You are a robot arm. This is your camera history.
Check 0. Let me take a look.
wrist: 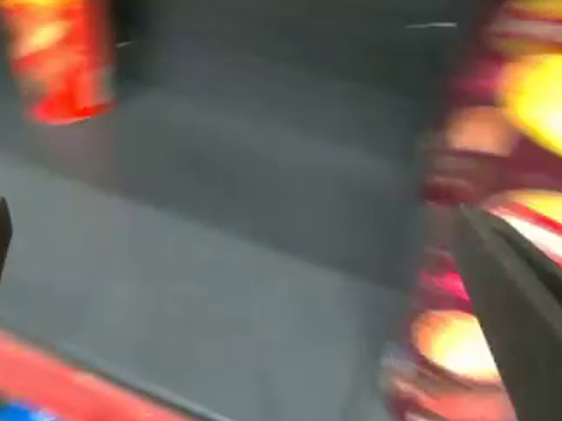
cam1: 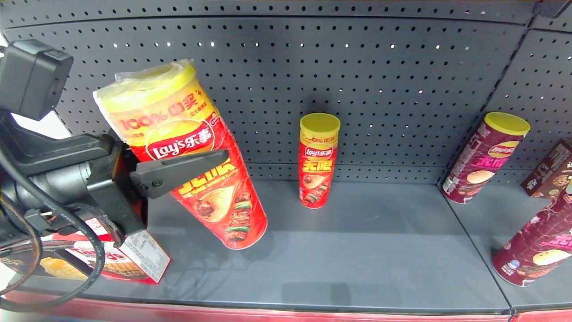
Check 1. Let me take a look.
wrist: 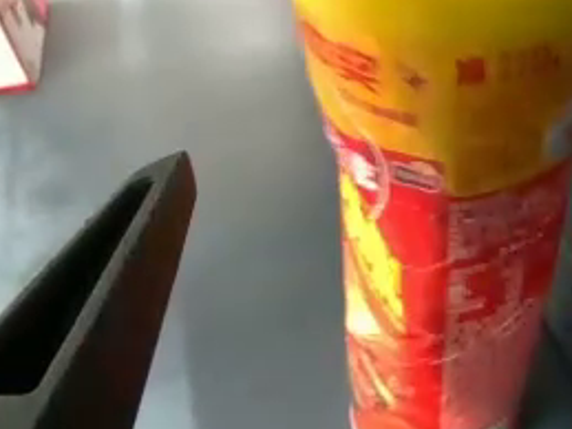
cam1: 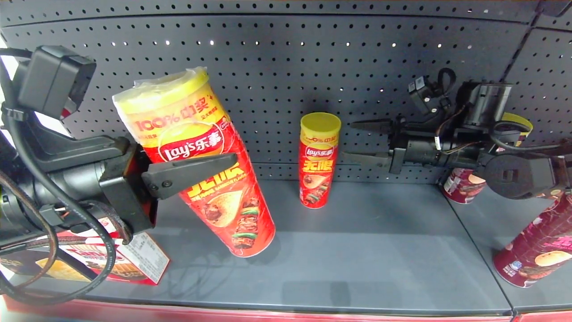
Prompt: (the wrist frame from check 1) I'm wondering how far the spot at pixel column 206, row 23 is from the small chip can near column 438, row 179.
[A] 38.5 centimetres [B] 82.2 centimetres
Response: A

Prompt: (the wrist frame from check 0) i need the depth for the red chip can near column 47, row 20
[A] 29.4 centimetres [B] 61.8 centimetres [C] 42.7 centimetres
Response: C

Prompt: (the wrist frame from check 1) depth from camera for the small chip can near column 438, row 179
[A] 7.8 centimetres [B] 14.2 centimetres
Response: B

